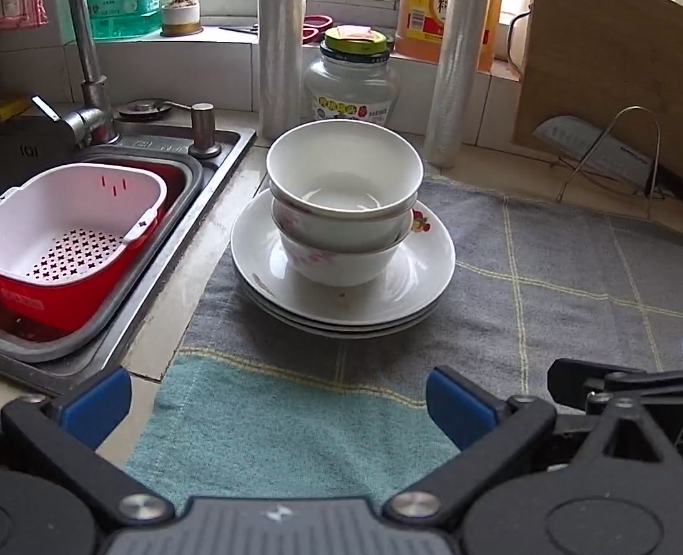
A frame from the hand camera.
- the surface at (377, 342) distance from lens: 0.357 m
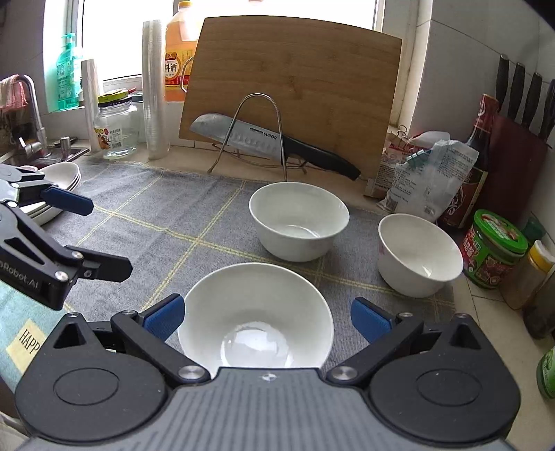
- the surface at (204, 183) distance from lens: 0.416 m
